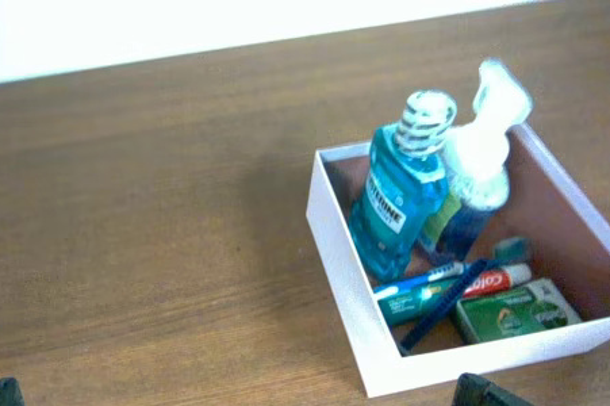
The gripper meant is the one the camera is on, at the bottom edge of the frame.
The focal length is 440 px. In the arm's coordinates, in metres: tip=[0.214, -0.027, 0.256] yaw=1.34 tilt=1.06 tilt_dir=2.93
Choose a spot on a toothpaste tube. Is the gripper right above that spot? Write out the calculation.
Toothpaste tube: pixel (407, 305)
Where the gripper would land: below the image
Offset right in the image ≈ 0.136 m
Offset up in the image ≈ 0.147 m
Image right, in the arm's axes = (cos(yaw), sin(yaw)) = (cos(1.34), sin(1.34)) = (0.229, 0.973)
Image up, in the arm's axes = (-sin(yaw), cos(yaw)) = (-0.973, 0.229)
Move = offset right · image right + offset up · image up = 0.136 · (0.229, 0.973) + 0.147 · (-0.973, 0.229) = (-0.112, 0.166) m
Target = tip + move = (0.214, -0.027) + (-0.112, 0.166) = (0.102, 0.139) m
Length of the move = √((-0.112)² + 0.166²) = 0.200 m
Lined up (within 0.02 m)? 0.200 ≥ 0.02, so no
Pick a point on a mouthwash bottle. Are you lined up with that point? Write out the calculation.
Mouthwash bottle: pixel (405, 191)
Where the gripper would land: below the image
Offset right in the image ≈ 0.113 m
Offset up in the image ≈ 0.185 m
Image right, in the arm's axes = (cos(yaw), sin(yaw)) = (cos(1.34), sin(1.34)) = (0.229, 0.973)
Image up, in the arm's axes = (-sin(yaw), cos(yaw)) = (-0.973, 0.229)
Move = offset right · image right + offset up · image up = 0.113 · (0.229, 0.973) + 0.185 · (-0.973, 0.229) = (-0.154, 0.152) m
Target = tip + move = (0.214, -0.027) + (-0.154, 0.152) = (0.060, 0.125) m
Length of the move = √((-0.154)² + 0.152²) = 0.216 m
Lined up (within 0.02 m)? 0.216 ≥ 0.02, so no
